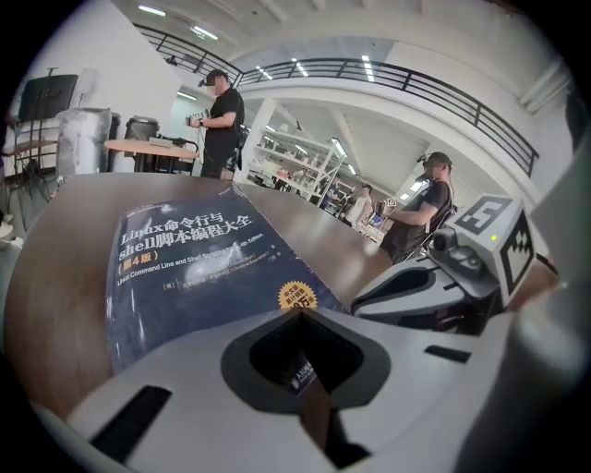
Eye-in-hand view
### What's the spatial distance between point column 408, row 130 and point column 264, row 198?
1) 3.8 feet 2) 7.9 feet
2

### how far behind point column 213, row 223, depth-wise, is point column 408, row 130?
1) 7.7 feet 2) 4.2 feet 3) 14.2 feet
2

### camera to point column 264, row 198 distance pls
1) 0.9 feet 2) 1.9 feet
2

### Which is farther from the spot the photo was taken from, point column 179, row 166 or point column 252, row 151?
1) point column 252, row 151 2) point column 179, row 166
1

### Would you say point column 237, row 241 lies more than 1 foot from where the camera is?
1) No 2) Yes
1

